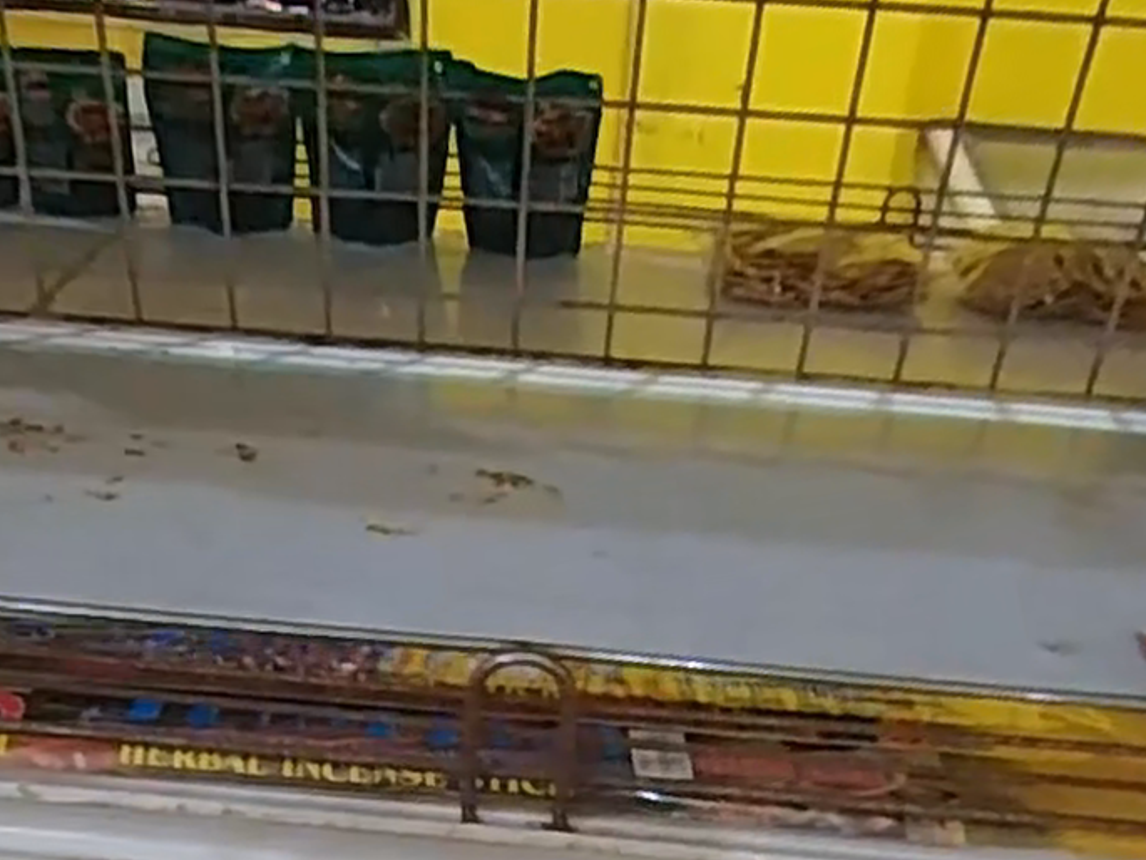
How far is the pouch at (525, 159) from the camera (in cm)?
93.6
